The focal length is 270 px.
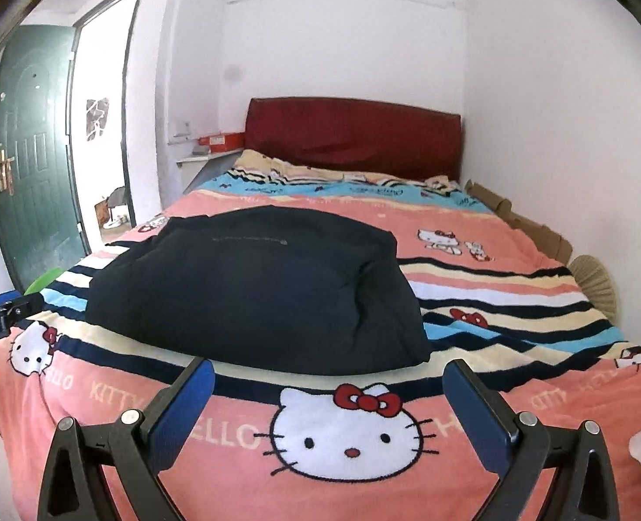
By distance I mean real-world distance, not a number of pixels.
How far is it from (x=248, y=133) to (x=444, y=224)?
1.431 metres

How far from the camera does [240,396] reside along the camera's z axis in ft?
0.887

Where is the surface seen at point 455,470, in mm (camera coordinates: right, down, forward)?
(127, 195, 171)

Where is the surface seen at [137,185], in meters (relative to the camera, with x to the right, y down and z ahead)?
(-1.099, -0.476, 1.310)

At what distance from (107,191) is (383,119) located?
276.8 centimetres

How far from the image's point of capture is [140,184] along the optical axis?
1.308 m

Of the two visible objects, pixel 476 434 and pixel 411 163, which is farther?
pixel 411 163

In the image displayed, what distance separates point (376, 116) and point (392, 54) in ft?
1.770

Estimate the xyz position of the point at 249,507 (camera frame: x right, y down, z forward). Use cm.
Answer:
(-6.4, 20.8, 15.1)

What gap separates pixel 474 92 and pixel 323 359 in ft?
6.195

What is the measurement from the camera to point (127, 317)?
12.48 inches

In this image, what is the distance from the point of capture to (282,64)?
1.554 m

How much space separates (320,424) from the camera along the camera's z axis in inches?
9.43

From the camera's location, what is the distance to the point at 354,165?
1.688 meters

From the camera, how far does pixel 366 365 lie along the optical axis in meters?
0.293

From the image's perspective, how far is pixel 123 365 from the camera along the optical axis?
27.6cm

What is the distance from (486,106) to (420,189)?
0.725 meters

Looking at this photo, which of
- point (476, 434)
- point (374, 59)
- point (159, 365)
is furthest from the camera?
point (374, 59)

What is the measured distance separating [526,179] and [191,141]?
6.276ft

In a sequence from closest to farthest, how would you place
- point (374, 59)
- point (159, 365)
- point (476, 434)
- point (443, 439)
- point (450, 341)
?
point (476, 434)
point (443, 439)
point (159, 365)
point (450, 341)
point (374, 59)

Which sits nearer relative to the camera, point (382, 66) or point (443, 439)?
point (443, 439)

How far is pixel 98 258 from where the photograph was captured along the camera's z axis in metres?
0.582

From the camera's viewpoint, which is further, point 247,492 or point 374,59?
point 374,59
